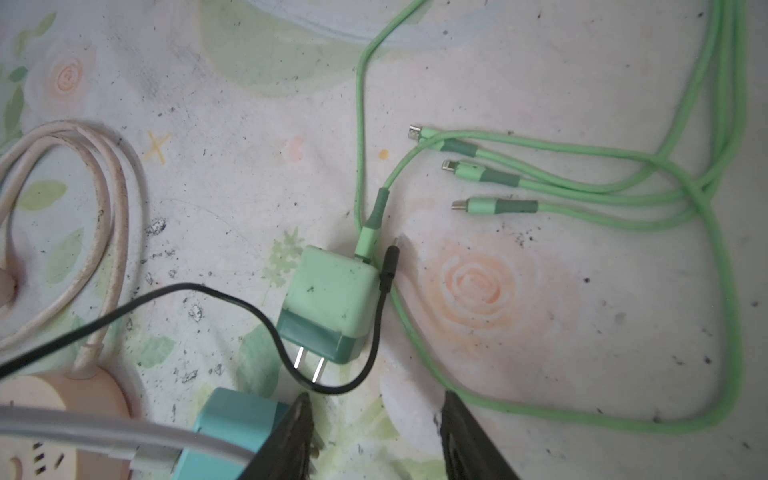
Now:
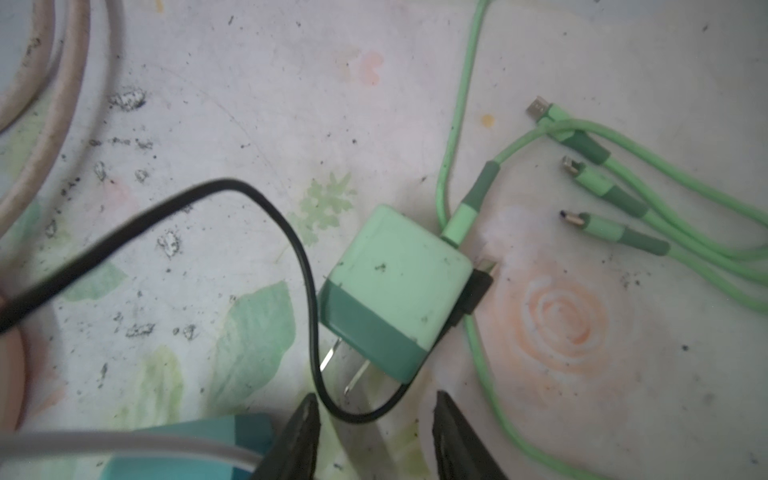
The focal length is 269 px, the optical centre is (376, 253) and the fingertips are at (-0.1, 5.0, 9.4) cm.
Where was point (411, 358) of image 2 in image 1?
[341, 345]
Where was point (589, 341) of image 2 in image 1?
[501, 297]
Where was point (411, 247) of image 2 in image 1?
[327, 269]
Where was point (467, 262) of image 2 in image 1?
[368, 267]
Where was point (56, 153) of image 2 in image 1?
[122, 276]
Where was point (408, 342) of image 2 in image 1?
[337, 335]
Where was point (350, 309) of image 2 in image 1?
[298, 324]
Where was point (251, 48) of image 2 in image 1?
[219, 165]
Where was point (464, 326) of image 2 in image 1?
[397, 313]
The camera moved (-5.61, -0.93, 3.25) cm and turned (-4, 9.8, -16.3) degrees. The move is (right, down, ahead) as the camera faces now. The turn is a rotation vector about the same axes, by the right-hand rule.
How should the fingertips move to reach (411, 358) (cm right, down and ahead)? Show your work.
Same point in image 1: (341, 345)
Lens distortion: small
Without the rotation = (341, 345) rotated by (4, -9.8, 16.3) degrees = (272, 308)
Disparity in x = 272 - 411 = -139 px
Pixels from centre = 272 - 376 = -104 px
Depth = (focal length * move right - pixels from centre * move ahead) / disparity = (269 * (-5.61) - (-104) * 3.25) / (-139) = (-1509.09 - (-338)) / (-139) = -1171.09 / (-139) = 8.4 cm
Right of the camera ~ 1.1 cm
Down from the camera ~ 3.1 cm
From the fingertips = (right, down, depth) - fingertips = (1.1, 3.1, 8.4) - (-0.1, 5.0, 9.4) = (1.2, -1.9, -1.0) cm
Between the fingers? no
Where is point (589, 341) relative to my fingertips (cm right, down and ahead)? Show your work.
Same point in image 1: (501, 297)
Lens distortion: small
Without the rotation = (501, 297) rotated by (4, -9.8, 16.3) degrees = (435, 301)
Disparity in x = 435 - 589 = -154 px
Pixels from centre = 435 - 376 = 59 px
Depth = (focal length * move right - pixels from centre * move ahead) / disparity = (269 * (-5.61) - 59 * 3.25) / (-154) = (-1509.09 - 191.75) / (-154) = -1700.84 / (-154) = 11.0 cm
Right of the camera ~ 8.7 cm
Down from the camera ~ 3.3 cm
From the fingertips = (right, down, depth) - fingertips = (8.7, 3.3, 11.0) - (-0.1, 5.0, 9.4) = (8.8, -1.7, 1.6) cm
Between the fingers? no
